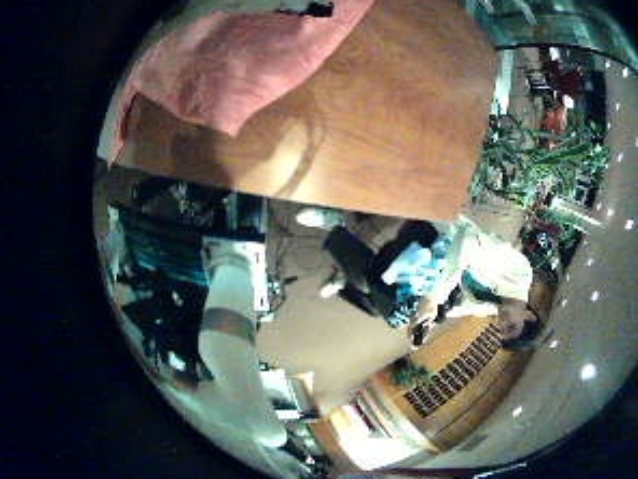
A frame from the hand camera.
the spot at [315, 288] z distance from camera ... 139.2 cm
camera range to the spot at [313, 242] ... 117.8 cm
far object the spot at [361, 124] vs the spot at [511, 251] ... The spot at [511, 251]
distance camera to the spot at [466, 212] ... 140.2 cm
